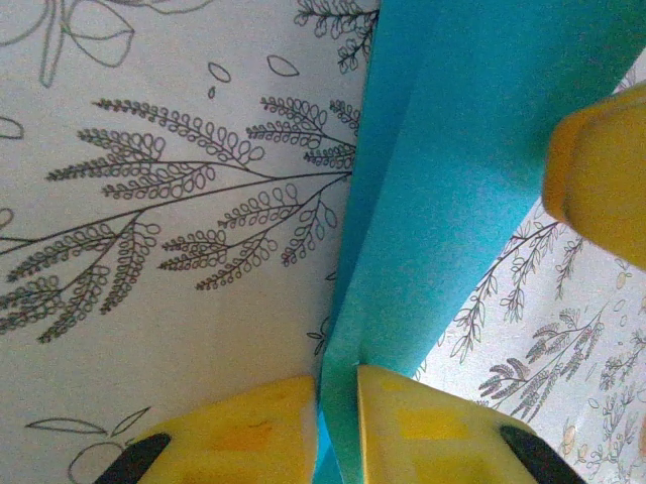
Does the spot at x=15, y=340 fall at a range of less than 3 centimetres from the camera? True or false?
False.

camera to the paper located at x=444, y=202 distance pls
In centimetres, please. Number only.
9.3

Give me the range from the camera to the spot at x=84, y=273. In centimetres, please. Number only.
6.5

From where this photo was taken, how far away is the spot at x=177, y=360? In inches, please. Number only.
2.9

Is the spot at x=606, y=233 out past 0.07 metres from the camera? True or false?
False.

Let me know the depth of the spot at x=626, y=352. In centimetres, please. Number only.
19.4

